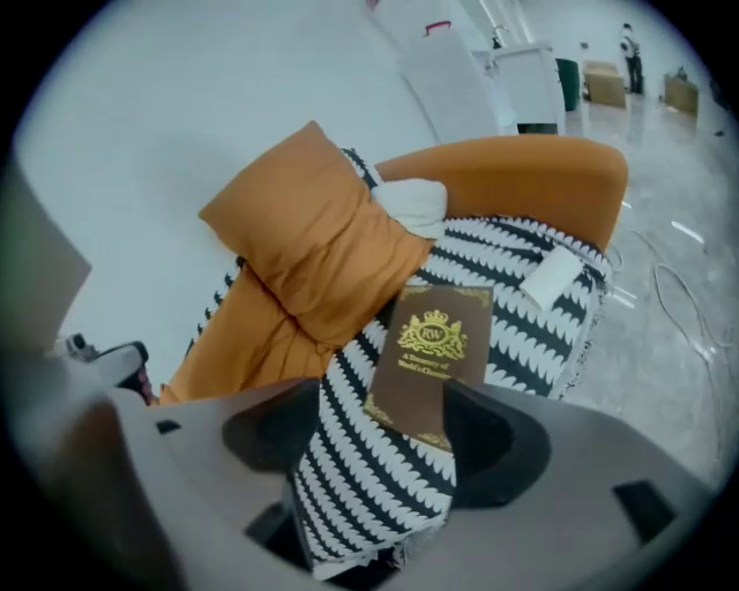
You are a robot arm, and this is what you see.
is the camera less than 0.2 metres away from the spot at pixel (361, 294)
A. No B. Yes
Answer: A. No
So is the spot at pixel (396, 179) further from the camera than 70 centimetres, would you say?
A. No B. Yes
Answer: A. No
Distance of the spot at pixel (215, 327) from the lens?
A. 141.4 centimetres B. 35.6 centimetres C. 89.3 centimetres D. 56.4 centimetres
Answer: B. 35.6 centimetres
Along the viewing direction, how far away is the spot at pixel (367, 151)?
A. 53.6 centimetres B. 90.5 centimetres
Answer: A. 53.6 centimetres
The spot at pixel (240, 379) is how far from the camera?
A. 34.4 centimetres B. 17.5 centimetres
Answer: A. 34.4 centimetres
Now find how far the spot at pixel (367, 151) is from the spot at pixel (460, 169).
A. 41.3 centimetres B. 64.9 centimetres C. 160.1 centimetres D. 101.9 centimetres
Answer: A. 41.3 centimetres
